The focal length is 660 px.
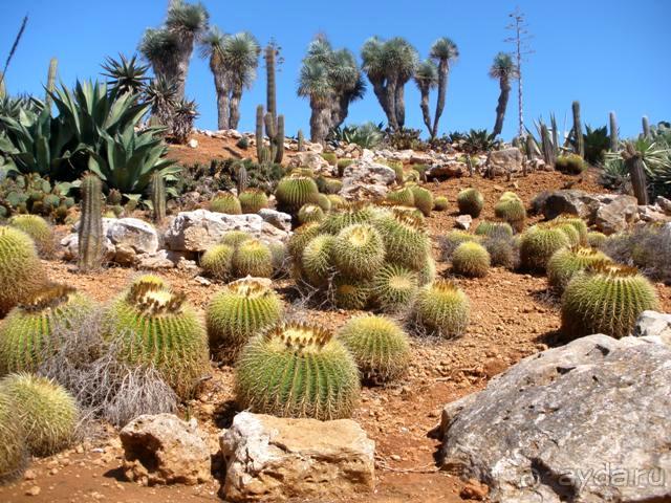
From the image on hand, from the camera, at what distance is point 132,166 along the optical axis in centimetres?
1219

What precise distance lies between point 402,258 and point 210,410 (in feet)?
9.56

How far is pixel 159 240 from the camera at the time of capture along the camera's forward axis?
9266 mm

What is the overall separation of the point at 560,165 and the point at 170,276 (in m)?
13.9

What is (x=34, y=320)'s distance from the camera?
14.0 ft

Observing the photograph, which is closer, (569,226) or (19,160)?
(569,226)

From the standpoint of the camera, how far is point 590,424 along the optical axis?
334 centimetres

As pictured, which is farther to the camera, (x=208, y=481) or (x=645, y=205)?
(x=645, y=205)

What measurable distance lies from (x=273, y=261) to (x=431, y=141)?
25162 millimetres

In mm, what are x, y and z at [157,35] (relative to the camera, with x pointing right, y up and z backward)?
(-9476, 11545, -35312)

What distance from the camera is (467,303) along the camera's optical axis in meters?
6.47

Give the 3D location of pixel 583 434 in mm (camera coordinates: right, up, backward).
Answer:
(1239, -914, -3309)

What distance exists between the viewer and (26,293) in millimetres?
5707

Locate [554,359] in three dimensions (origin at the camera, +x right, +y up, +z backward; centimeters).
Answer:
(136, -68, -412)

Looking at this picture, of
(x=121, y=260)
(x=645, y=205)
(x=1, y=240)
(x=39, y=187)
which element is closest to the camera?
(x=1, y=240)

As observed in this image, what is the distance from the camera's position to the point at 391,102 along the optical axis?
148 feet

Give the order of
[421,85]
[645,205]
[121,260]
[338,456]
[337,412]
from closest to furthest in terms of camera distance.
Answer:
[338,456] < [337,412] < [121,260] < [645,205] < [421,85]

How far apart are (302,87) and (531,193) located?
25.0 m

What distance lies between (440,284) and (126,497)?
3984 millimetres

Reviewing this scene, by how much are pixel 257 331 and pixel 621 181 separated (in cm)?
1354

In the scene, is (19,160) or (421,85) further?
(421,85)

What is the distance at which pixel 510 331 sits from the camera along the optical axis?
22.0 feet

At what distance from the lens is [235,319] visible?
5.32m
